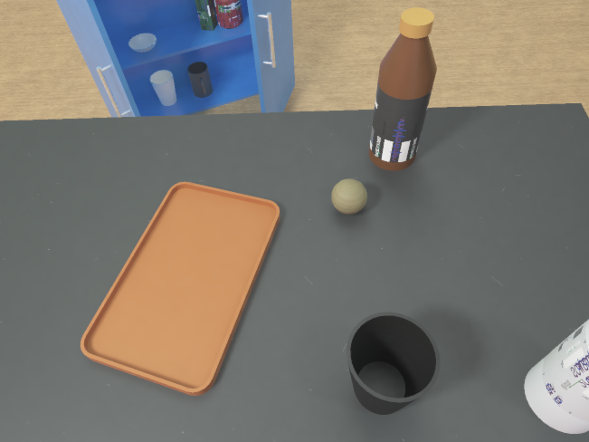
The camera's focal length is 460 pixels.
Input: between the tray located at (184, 288) and the surface at (557, 382) which is further from camera
Output: the tray located at (184, 288)
Input: need distance the surface at (576, 343) to the bottle located at (403, 92)
Output: around 10.6 in
Input: Need depth of the surface at (277, 87) from the camera.
Output: around 58.7 in
Input: The bottle located at (403, 92) closer than 30 in to the lens?
Output: yes
Input: distance from the tray located at (184, 288) to the cup located at (391, 361)?
Output: around 8.6 in
